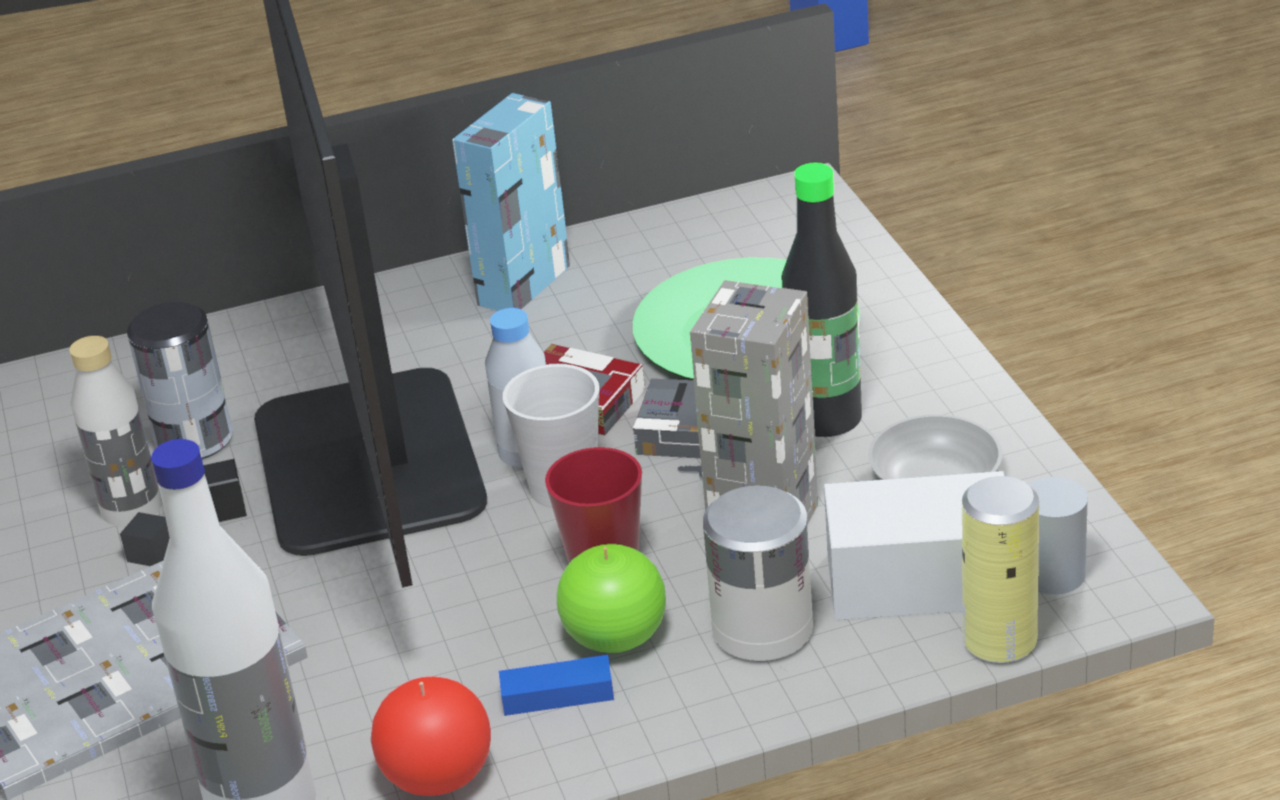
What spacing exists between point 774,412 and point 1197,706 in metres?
0.991

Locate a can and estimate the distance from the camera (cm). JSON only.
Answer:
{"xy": [758, 572], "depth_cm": 165.2}

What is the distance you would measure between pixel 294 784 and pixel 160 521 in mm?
344

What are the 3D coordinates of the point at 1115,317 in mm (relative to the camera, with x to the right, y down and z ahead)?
(632, -110, 3129)

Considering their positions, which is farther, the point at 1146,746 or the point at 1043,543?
the point at 1146,746

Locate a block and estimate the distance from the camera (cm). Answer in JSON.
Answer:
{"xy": [556, 685], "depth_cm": 167.5}

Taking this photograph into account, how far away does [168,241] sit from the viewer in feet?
6.916

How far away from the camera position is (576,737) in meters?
1.657

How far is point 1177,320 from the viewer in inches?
122.46

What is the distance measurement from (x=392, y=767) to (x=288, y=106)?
1.969 ft

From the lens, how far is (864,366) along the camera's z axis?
2.000m

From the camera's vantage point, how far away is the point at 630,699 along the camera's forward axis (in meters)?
1.684

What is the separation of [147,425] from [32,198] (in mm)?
225

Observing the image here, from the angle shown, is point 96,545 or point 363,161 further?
point 363,161

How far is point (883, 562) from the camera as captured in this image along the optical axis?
170.4 cm

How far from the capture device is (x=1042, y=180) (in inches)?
135.25

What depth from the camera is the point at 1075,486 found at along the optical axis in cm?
172.3

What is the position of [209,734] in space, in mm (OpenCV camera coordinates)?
(-283, 220, 1546)

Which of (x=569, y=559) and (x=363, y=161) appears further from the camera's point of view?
(x=363, y=161)
